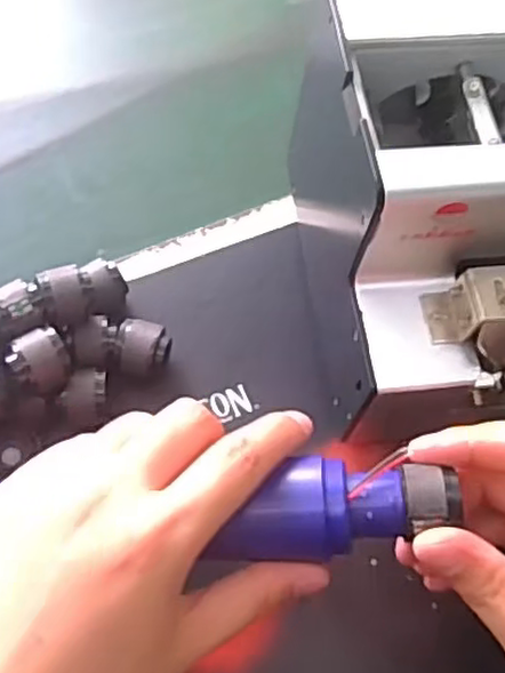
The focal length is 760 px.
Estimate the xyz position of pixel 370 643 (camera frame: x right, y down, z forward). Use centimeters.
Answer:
(5.5, 14.3, 36.2)

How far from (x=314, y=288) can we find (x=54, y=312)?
0.150 meters

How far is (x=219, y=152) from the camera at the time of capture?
49.1cm

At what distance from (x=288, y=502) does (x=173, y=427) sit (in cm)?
5.2

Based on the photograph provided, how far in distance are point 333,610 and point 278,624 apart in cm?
2.7

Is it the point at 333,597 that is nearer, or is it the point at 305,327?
the point at 333,597

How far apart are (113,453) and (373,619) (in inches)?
6.48

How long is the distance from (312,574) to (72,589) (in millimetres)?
95

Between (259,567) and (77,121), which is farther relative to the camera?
(77,121)

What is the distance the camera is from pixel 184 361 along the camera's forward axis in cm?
41.7

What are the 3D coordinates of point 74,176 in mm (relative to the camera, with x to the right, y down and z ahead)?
(-114, -102, 474)

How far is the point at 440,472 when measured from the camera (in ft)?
0.963

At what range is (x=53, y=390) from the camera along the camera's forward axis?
1.183ft

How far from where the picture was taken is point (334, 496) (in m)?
0.287

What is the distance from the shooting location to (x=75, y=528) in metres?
0.258

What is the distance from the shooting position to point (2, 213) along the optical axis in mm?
458

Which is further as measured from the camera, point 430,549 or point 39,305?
point 39,305

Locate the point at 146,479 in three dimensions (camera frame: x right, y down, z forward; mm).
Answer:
(-38, 51, 271)

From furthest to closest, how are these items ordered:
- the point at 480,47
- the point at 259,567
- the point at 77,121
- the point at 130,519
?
the point at 77,121 → the point at 480,47 → the point at 259,567 → the point at 130,519

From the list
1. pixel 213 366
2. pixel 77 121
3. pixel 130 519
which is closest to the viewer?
pixel 130 519

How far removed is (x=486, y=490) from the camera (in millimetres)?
307

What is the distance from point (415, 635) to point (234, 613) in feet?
0.406

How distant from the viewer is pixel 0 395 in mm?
349
